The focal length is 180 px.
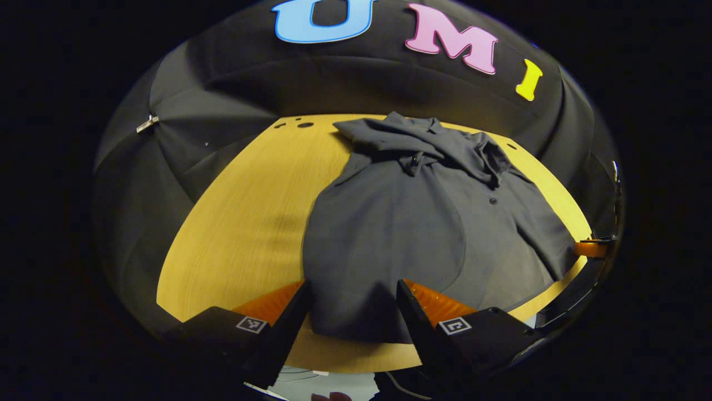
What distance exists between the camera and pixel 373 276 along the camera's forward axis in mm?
162

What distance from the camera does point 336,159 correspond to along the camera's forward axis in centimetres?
33.0

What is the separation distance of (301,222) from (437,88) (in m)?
0.63

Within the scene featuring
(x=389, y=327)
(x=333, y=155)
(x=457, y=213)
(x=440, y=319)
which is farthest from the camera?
(x=333, y=155)

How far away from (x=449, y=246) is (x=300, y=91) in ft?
2.14

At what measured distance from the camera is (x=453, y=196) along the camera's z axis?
0.790 feet

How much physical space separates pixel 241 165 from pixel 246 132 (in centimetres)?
34.5

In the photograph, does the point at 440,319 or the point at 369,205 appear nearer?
the point at 440,319

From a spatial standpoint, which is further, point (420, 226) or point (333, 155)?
point (333, 155)

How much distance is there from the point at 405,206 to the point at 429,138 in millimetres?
170

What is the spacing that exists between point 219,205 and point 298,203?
15.0cm

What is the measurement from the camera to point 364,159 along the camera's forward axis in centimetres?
31.1

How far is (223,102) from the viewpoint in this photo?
0.41m

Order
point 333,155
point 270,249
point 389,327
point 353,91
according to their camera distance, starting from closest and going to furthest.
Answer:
point 389,327 → point 270,249 → point 333,155 → point 353,91

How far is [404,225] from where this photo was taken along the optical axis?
0.21 meters

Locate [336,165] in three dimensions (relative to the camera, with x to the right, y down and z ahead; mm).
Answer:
(-34, -80, 314)

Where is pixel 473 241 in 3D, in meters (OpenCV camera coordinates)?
(0.148, 0.054, 0.184)

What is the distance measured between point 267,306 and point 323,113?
2.247 ft

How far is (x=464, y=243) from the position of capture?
184mm

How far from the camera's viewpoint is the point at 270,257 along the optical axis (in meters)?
0.18

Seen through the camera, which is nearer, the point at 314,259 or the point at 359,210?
the point at 314,259

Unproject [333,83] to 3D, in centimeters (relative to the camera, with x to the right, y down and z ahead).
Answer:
(-7.3, -45.0, 46.0)

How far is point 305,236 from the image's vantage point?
0.654 ft
